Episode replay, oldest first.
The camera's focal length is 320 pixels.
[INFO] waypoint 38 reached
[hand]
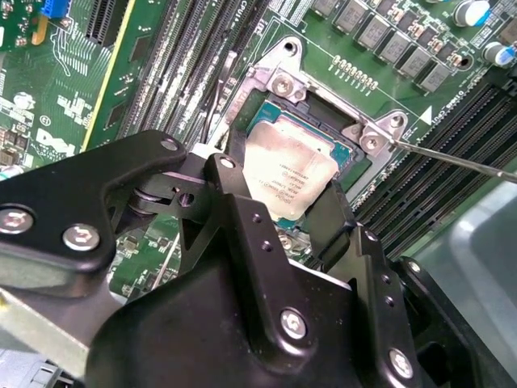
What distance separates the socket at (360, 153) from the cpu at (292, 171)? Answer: 1.3 inches
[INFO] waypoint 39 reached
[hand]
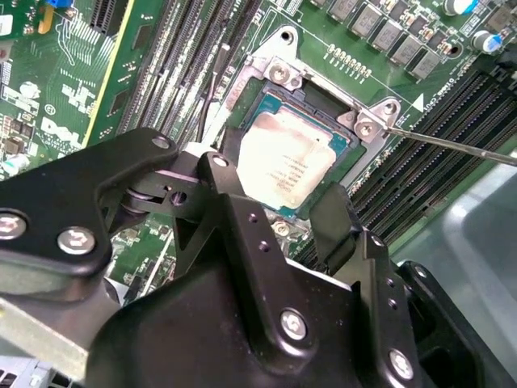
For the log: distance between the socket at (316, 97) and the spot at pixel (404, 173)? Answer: 2.4 inches
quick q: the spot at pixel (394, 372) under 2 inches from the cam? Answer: no
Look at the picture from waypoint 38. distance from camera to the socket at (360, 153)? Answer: 5.8 inches
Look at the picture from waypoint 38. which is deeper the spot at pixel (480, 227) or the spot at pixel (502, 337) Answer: the spot at pixel (480, 227)
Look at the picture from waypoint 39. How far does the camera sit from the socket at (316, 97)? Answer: 5.7 inches
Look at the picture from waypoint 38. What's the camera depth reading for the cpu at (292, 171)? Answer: 5.8 inches
